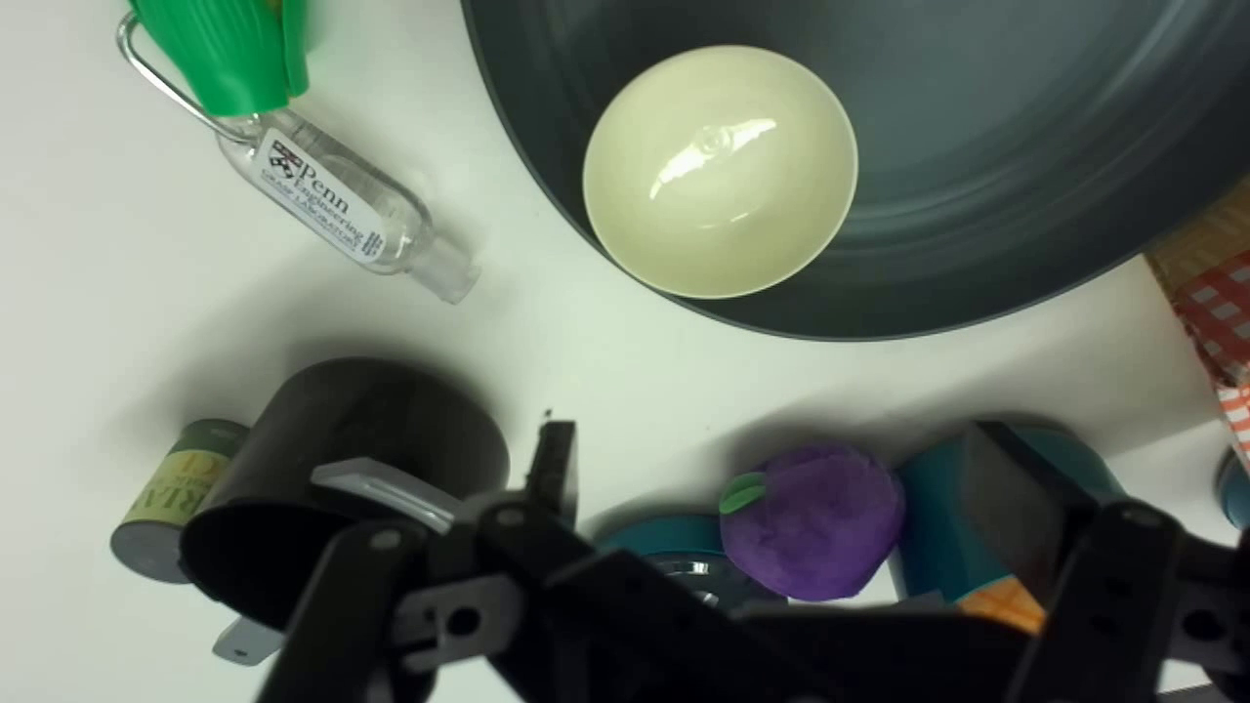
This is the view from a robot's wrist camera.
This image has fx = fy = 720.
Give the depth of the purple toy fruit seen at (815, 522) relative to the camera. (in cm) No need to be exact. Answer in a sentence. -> The purple toy fruit seen at (815, 522) has a depth from the camera of 33 centimetres.
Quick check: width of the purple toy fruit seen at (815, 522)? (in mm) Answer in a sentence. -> The real-world width of the purple toy fruit seen at (815, 522) is close to 72 millimetres.
